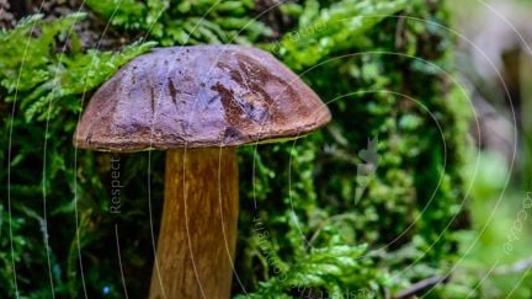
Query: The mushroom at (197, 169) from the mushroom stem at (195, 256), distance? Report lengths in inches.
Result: Close to 1.0 in.
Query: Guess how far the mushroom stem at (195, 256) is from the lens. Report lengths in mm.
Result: I'd say 311 mm.
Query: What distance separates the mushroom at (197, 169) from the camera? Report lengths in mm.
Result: The camera is 305 mm from the mushroom at (197, 169).
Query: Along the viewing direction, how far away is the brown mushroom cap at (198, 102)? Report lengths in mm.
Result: It's roughly 271 mm from the lens.
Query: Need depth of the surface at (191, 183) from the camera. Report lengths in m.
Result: Approximately 0.306 m.
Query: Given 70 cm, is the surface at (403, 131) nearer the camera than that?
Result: yes
